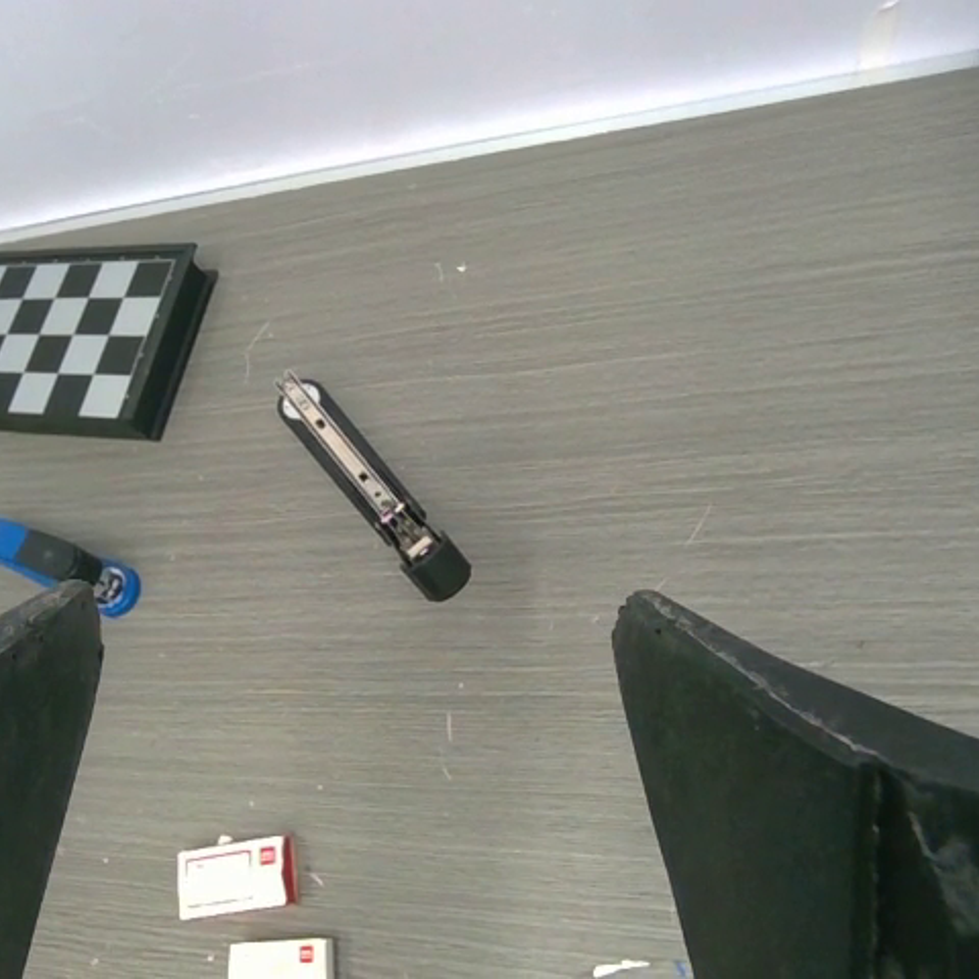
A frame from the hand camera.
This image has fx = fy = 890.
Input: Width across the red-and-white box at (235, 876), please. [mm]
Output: 37
